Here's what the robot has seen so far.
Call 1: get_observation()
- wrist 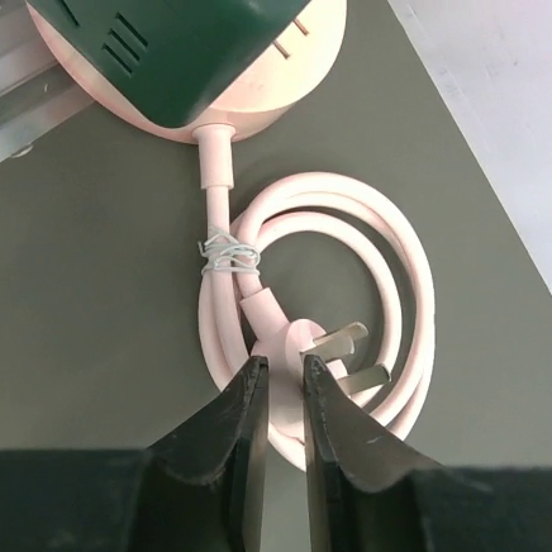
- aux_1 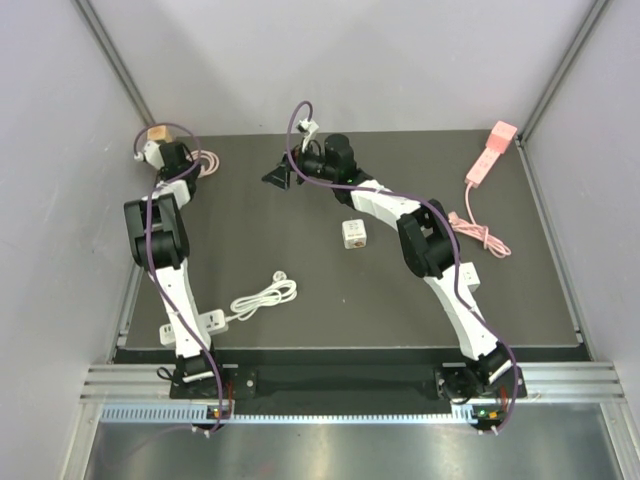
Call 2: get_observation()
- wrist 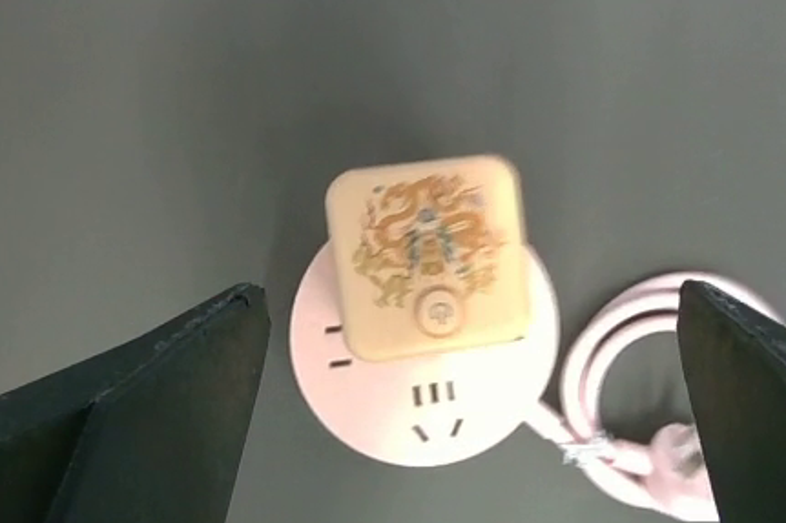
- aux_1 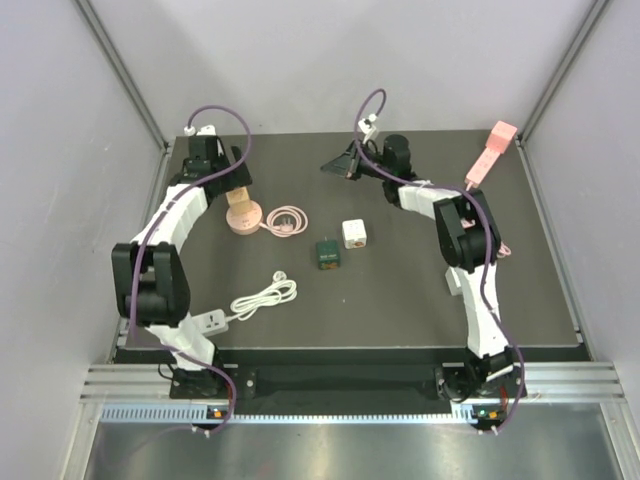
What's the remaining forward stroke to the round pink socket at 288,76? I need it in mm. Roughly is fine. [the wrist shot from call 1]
73 mm
